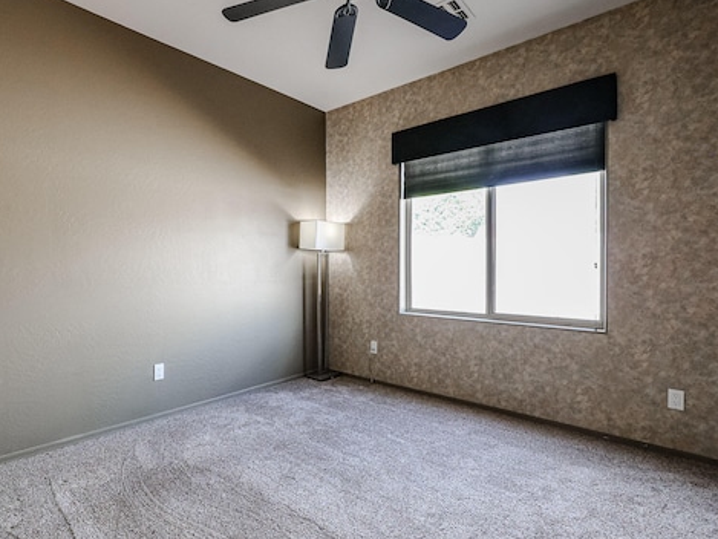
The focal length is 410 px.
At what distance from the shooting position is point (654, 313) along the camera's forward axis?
2658 mm

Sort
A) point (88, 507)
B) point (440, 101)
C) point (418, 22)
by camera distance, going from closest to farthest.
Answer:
point (88, 507) < point (418, 22) < point (440, 101)

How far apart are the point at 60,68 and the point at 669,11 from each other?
3.74m

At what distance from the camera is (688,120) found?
2553 mm

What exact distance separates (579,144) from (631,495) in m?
2.15

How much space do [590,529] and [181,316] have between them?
9.08 ft

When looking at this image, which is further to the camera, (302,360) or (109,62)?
(302,360)

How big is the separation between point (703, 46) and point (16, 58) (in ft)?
13.1

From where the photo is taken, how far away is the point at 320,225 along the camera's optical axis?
3.82 meters

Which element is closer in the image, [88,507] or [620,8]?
[88,507]

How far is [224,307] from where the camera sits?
11.1 feet

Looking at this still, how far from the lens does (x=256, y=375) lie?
3648 mm

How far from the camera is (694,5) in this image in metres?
2.54

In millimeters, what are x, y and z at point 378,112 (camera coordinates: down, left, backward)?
(-1522, -172, -3979)

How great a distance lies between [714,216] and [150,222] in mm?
3552

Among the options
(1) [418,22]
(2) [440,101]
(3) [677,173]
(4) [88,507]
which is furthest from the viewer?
(2) [440,101]

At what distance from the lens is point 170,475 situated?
2.12 m

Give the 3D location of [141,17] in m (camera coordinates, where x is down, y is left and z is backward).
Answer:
(-1.71, 1.48, -2.65)

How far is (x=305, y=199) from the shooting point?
4.13m

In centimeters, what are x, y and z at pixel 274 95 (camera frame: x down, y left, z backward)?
(-166, 82, -383)

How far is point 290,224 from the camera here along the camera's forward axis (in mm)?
3967

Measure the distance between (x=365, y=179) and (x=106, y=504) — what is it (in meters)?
3.26
